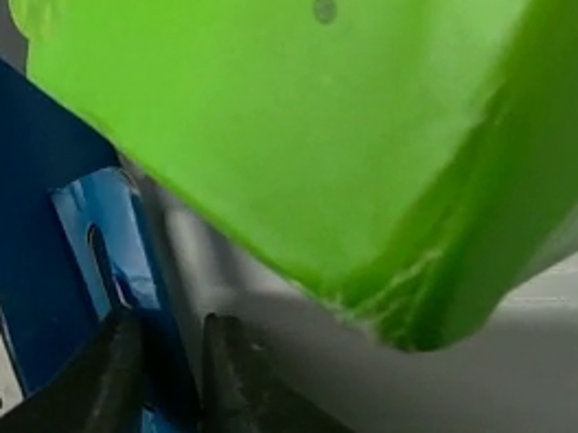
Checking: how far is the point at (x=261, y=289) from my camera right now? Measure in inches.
6 inches

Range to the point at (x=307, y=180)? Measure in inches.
2 inches

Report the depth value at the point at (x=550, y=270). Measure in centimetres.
11 centimetres

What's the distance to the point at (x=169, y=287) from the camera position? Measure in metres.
0.16 metres

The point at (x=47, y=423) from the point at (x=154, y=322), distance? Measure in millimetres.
55 millimetres

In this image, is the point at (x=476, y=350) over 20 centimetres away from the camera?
no

